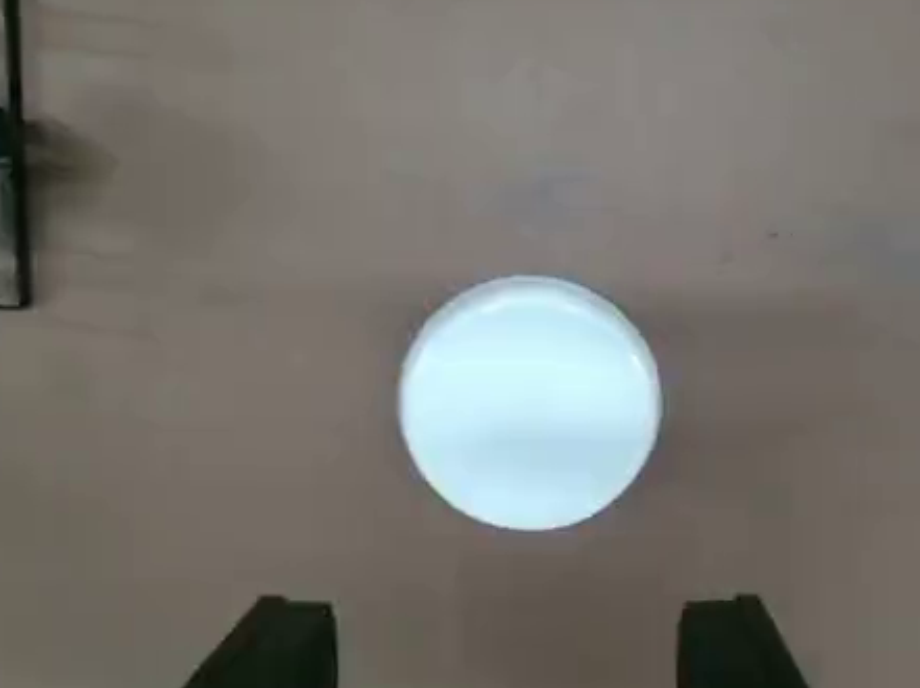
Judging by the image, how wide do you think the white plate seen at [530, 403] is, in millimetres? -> About 175 millimetres, judging by the image.
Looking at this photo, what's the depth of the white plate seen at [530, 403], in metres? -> Around 0.538 metres.
